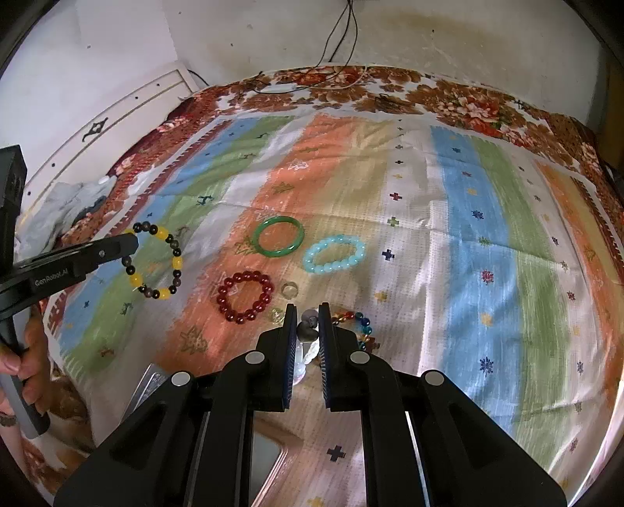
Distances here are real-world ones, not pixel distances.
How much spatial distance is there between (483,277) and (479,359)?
4.31 inches

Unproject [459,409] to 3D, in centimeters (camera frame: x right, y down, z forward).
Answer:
(4.3, 4.4, 4.9)

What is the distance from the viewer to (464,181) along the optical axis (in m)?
0.363

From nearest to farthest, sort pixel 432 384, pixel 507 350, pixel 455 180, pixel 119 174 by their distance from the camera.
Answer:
1. pixel 432 384
2. pixel 507 350
3. pixel 455 180
4. pixel 119 174

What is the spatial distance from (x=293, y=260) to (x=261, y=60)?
1050mm

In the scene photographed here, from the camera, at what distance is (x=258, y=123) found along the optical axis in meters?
0.620

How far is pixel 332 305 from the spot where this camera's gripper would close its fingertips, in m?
0.137

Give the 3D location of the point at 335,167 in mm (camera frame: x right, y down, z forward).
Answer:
(45, -164, 426)

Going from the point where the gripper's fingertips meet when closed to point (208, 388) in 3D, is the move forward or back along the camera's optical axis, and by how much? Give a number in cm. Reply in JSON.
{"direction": "back", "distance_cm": 6.3}

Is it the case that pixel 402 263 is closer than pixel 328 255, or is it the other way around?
pixel 402 263

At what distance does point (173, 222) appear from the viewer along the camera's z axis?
0.391m

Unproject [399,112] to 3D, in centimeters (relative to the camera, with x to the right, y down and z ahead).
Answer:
(25.7, -41.4, 57.1)

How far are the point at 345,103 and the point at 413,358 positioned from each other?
733 mm

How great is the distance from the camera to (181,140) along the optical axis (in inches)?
25.93

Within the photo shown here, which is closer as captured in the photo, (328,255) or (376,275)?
(376,275)

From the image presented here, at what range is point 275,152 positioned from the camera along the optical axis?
492 millimetres

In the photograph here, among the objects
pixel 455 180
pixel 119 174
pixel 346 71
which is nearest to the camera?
pixel 455 180

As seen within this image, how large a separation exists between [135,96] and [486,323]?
4.503 feet

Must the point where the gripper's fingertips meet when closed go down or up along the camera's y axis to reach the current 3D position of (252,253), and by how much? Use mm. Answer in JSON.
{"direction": "up", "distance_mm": 40}

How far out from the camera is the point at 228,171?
0.469 m

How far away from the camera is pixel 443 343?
21.5 centimetres

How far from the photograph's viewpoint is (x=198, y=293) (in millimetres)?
289

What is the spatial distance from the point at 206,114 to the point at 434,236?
91.6 centimetres

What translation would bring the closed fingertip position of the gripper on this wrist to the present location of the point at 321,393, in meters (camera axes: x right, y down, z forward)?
(0.008, 0.095, 0.072)

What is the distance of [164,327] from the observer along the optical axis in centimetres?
25.7

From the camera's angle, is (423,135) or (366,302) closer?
(366,302)

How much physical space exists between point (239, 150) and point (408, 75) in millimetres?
683
